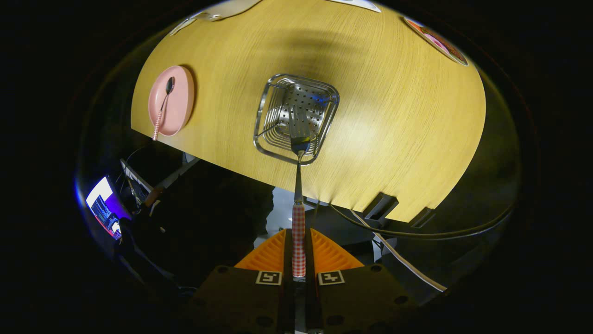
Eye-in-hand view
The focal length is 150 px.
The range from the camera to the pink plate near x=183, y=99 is 9 inches.
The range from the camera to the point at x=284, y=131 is 9 inches.
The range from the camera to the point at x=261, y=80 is 8 inches.
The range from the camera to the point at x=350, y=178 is 11 inches.
